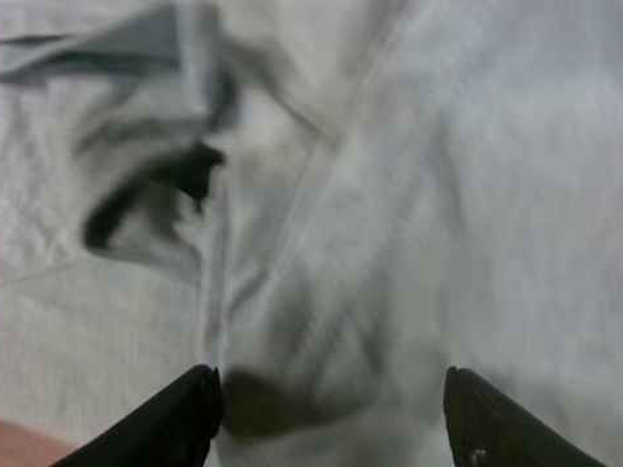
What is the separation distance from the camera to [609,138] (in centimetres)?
10.4

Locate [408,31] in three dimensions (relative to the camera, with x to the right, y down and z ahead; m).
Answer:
(0.028, -0.058, 0.119)

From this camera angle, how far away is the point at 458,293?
0.367 ft

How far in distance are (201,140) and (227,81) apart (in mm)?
20

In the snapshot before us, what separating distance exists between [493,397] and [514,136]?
6.8 centimetres

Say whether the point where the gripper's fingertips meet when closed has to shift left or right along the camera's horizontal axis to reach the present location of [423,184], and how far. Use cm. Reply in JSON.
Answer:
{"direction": "right", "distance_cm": 2.6}

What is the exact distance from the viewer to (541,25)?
4.30 inches

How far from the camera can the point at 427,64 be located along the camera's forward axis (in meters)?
0.116

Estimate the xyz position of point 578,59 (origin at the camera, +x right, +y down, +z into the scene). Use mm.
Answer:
(71, -46, 107)

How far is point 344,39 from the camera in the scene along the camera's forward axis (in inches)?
4.88

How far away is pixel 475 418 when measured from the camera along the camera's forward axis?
0.249 feet

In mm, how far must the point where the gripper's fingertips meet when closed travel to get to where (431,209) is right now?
53

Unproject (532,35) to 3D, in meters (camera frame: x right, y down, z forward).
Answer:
(0.060, -0.053, 0.110)

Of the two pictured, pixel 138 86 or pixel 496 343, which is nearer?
pixel 496 343

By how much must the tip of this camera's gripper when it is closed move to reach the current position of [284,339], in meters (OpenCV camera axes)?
(-0.012, -0.005, 0.022)

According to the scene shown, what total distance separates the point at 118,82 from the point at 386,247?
3.74 inches

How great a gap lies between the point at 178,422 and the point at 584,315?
0.325ft

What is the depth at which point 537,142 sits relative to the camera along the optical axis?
0.107 meters

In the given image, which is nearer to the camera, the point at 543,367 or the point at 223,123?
the point at 543,367

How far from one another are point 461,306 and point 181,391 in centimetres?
7.3

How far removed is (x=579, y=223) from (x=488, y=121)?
0.036 meters

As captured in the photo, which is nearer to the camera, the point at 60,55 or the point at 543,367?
the point at 543,367

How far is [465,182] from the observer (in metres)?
0.111

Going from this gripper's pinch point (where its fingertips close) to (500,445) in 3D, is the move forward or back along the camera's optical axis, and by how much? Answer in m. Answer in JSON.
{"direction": "back", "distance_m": 0.029}

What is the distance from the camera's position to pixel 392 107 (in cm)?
11.8
